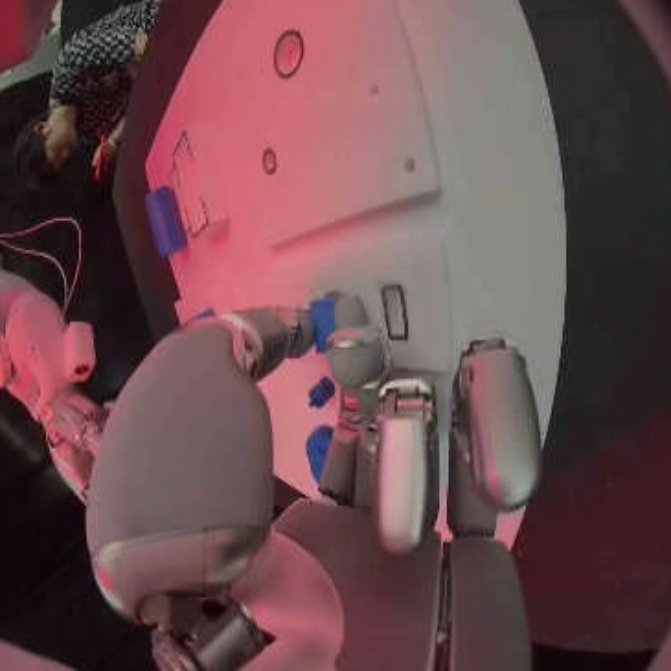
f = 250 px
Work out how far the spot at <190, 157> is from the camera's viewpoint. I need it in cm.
approx. 16.0cm

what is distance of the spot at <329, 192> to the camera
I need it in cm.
approx. 12.0cm

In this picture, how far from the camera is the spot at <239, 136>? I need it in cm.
approx. 14.2cm

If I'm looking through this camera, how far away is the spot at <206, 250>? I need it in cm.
approx. 21.9cm

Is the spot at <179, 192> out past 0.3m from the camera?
no

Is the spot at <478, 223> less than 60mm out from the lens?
no

